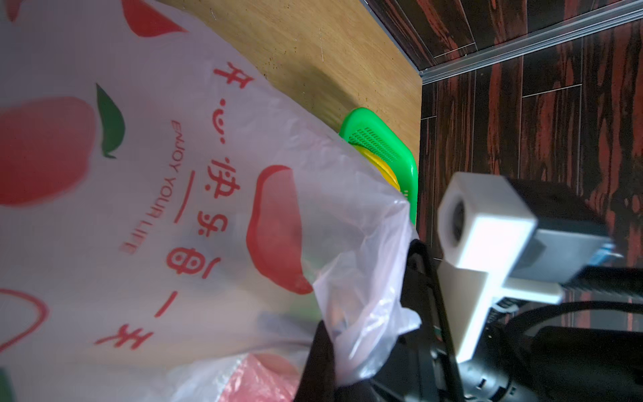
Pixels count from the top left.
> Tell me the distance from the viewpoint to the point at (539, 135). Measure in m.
About 0.591 m.
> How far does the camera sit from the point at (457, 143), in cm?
About 71.7 cm.
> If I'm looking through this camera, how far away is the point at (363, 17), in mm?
About 482 mm.
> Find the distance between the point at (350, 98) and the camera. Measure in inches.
About 18.0 in.
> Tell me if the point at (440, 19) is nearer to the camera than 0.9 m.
Yes.
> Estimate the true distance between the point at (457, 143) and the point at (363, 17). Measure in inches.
About 17.8 in.
